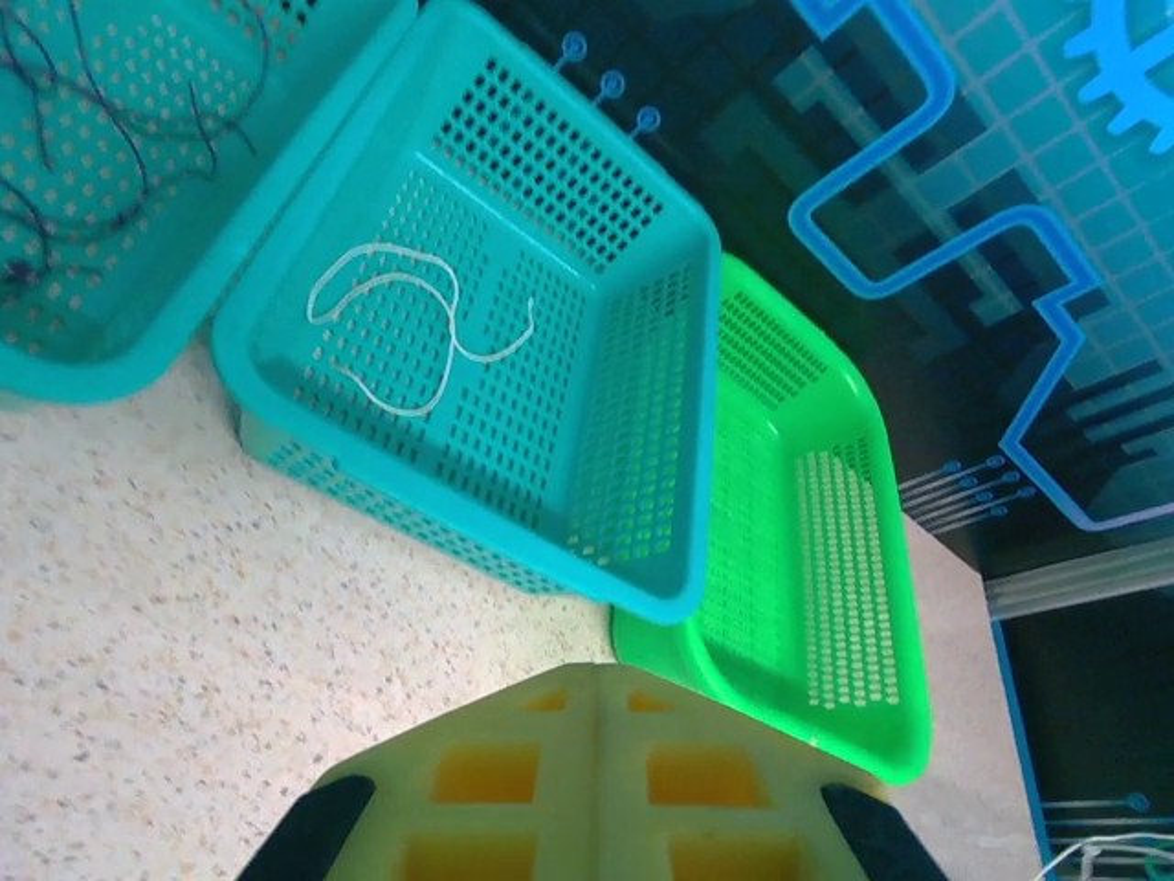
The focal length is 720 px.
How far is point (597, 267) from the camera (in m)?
0.586
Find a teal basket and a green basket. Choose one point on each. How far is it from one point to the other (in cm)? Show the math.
Teal basket: pixel (556, 468), depth ≈ 48.9 cm
Green basket: pixel (800, 637), depth ≈ 59.0 cm
Offset across the image ≈ 24.5 cm
Depth offset = 59.0 - 48.9 = 10.1 cm
Total distance = sqrt(offset across the image^2 + depth offset^2) = sqrt(24.5^2 + 10.1^2) = 26.5 cm
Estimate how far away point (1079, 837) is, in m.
0.780
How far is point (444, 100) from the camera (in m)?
0.493
